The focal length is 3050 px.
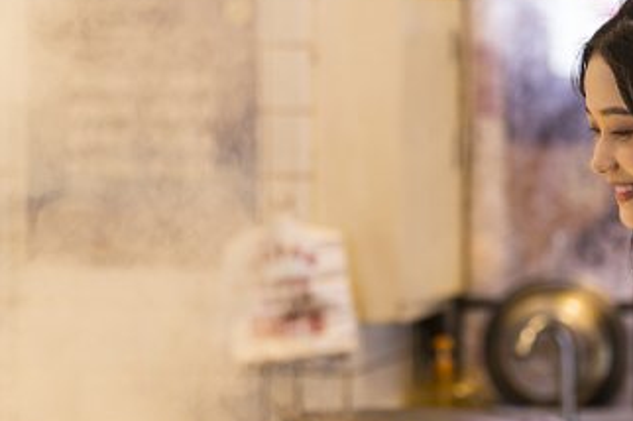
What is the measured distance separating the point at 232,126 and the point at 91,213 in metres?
0.49

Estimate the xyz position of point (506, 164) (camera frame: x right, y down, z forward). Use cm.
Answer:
(65, -16, 1042)

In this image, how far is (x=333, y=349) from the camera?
28.9ft

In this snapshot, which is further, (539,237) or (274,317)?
(539,237)

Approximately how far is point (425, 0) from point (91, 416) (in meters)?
1.89

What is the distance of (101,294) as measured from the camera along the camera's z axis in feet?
29.5

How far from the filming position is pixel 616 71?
4042 millimetres

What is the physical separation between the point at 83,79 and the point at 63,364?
881mm

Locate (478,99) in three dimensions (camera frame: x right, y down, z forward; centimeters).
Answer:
(55, -38, 1038)

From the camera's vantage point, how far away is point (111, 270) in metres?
9.00

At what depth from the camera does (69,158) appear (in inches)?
354

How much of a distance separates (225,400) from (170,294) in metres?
0.36

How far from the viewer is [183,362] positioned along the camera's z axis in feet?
29.4

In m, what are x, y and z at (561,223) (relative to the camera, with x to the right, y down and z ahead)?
(0.84, 0.04, 10.45)

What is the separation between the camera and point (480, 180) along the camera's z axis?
34.1 feet

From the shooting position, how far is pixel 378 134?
9.16 metres

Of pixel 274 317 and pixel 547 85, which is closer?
pixel 274 317

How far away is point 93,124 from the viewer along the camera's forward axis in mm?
8996

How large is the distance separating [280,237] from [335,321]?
0.30m

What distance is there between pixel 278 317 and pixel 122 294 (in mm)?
539
